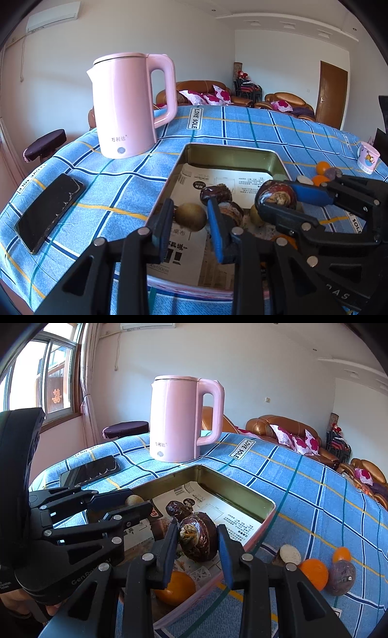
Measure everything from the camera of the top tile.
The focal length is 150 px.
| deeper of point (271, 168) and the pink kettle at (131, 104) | The pink kettle at (131, 104) |
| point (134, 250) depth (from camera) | 6 cm |
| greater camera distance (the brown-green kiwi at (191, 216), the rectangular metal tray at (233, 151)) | The rectangular metal tray |
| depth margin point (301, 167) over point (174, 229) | 10 cm |
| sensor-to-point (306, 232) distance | 6 cm |
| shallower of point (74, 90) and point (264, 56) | Point (74, 90) |
